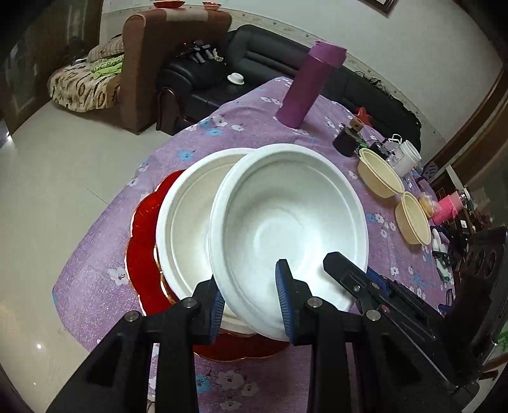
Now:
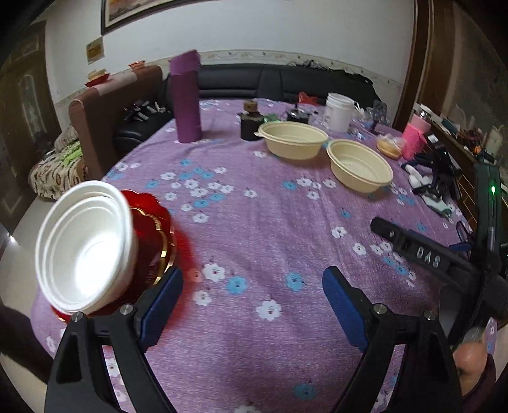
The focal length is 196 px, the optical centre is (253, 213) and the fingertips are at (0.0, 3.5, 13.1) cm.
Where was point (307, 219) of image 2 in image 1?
[379, 254]
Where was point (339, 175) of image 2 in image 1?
[401, 223]
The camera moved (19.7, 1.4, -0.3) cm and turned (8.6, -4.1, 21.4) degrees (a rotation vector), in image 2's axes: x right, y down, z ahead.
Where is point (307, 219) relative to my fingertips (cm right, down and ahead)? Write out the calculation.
In image 1: (379, 254)
Lens distortion: too large to triangulate
Depth ~ 28.0 cm
Right of the camera ~ 7.9 cm
Down from the camera ~ 0.8 cm
From the fingertips = (right, down, depth) - fingertips = (7.9, 0.8, 28.0) - (0.0, 3.5, 13.1) = (7.9, -2.7, 14.9) cm
Between the fingers? no
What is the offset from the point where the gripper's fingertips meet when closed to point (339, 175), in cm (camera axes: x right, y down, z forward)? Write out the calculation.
In image 1: (401, 223)
Lens distortion: too large to triangulate
Depth ~ 32.4 cm
Right of the camera ~ 15.5 cm
Down from the camera ~ -6.9 cm
From the fingertips = (right, down, depth) - fingertips = (15.5, -6.9, 32.4) - (0.0, 3.5, 13.1) = (15.5, -10.4, 19.3) cm
Between the fingers? no
